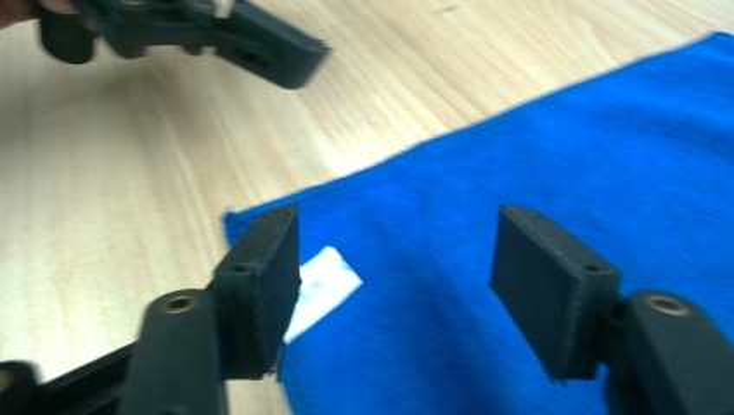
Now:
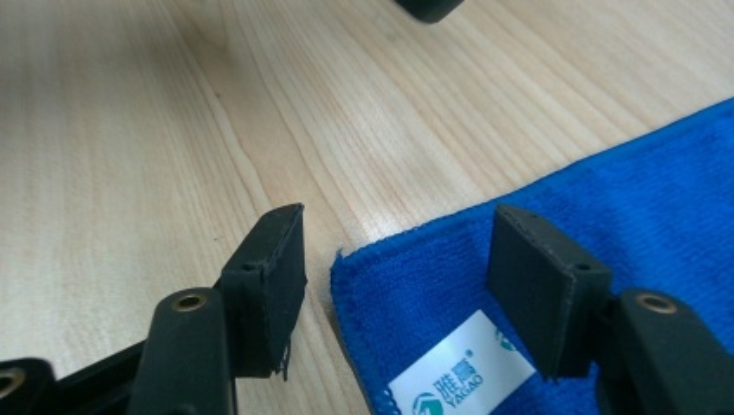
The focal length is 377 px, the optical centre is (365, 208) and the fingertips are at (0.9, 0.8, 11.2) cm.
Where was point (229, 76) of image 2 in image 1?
[177, 97]
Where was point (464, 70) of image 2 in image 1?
[353, 81]
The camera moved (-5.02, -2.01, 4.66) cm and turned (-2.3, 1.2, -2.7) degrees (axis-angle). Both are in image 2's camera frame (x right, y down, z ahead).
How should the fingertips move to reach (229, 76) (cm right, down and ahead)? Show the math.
Same point in image 1: (177, 97)
Lens distortion: small
With the camera's turn undone = (177, 97) rotated by (2.3, -1.2, 2.7) degrees = (170, 70)
Parallax in x = 170 - 229 = -59 px
Pixels from centre = 170 - 365 = -195 px
Depth = (focal length * move right - pixels from centre * move ahead) / parallax = (377 * (-5.02) - (-195) * 4.66) / (-59) = (-1892.54 - (-908.7)) / (-59) = -983.84 / (-59) = 16.7 cm
Right of the camera = (x - centre x) * depth / focal length = (229 - 365) * 16.7 / 377 = -6.0 cm
Down from the camera = (y - centre y) * depth / focal length = (76 - 208) * 16.7 / 377 = -5.8 cm
From the fingertips = (right, down, depth) - fingertips = (-6.0, -5.8, 16.7) - (0.9, 0.8, 11.2) = (-6.9, -6.6, 5.5) cm
Is that point where the fingertips would close? no
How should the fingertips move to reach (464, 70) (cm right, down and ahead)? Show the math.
Same point in image 1: (353, 81)
Lens distortion: small
With the camera's turn undone = (353, 81) rotated by (2.3, -1.2, 2.7) degrees = (351, 63)
Parallax in x = 351 - 464 = -113 px
Pixels from centre = 351 - 365 = -14 px
Depth = (focal length * move right - pixels from centre * move ahead) / parallax = (377 * (-5.02) - (-14) * 4.66) / (-113) = (-1892.54 - (-65.24)) / (-113) = -1827.3 / (-113) = 16.2 cm
Right of the camera = (x - centre x) * depth / focal length = (464 - 365) * 16.2 / 377 = 4.3 cm
Down from the camera = (y - centre y) * depth / focal length = (70 - 208) * 16.2 / 377 = -5.9 cm
From the fingertips = (right, down, depth) - fingertips = (4.3, -5.9, 16.2) - (0.9, 0.8, 11.2) = (3.4, -6.7, 5.0) cm
Is that point where the fingertips would close? no
